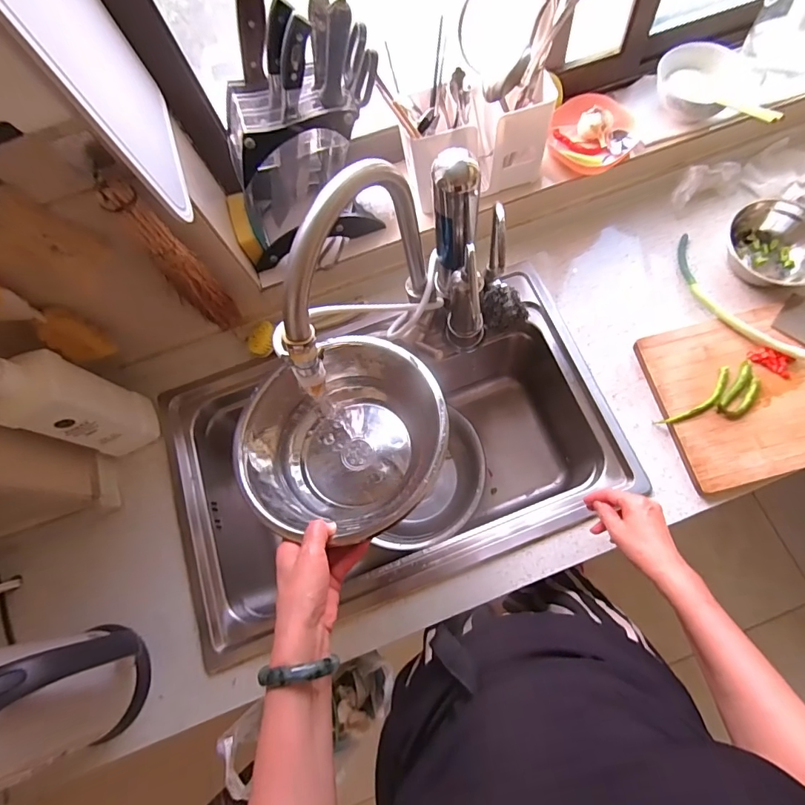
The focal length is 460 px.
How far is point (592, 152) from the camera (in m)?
0.730
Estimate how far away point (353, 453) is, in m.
0.480
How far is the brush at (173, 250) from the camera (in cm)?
59.0
